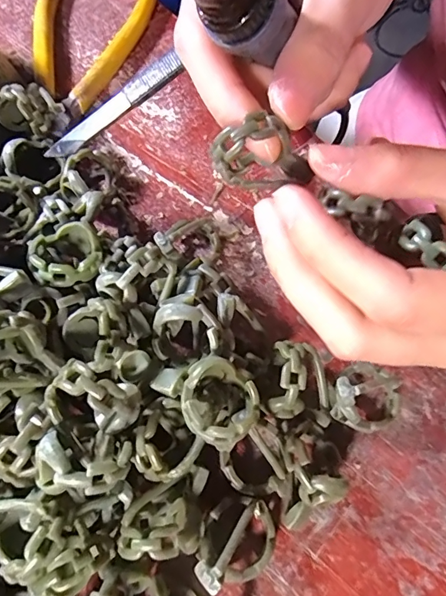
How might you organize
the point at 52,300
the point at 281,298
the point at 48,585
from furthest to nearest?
the point at 281,298
the point at 52,300
the point at 48,585

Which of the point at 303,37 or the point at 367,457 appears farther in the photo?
the point at 367,457

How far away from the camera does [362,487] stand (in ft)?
0.521

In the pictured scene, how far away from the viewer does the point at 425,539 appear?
152 millimetres

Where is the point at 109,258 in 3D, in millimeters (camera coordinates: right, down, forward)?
(-41, -15, 162)

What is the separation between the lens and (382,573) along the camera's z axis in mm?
149

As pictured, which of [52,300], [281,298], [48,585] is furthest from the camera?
[281,298]

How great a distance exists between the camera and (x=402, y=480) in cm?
15.9

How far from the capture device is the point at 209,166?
206 millimetres

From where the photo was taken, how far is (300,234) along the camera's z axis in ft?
0.389

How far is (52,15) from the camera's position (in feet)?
0.761

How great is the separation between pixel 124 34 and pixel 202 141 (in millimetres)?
74

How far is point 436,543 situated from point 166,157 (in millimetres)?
187

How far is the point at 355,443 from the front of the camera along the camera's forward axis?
0.537 feet

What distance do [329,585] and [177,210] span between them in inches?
5.97

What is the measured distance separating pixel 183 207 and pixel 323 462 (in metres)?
0.119

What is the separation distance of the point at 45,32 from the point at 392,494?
26.4 cm

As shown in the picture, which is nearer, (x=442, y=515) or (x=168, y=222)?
(x=442, y=515)

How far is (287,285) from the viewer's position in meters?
0.128

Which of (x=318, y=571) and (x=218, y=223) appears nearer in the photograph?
(x=318, y=571)

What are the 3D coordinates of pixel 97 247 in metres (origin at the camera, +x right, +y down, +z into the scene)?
(-0.045, -0.018, 0.159)

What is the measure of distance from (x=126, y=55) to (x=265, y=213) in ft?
0.498

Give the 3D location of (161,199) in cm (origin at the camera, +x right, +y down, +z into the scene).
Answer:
(-2.8, -4.5, 20.0)
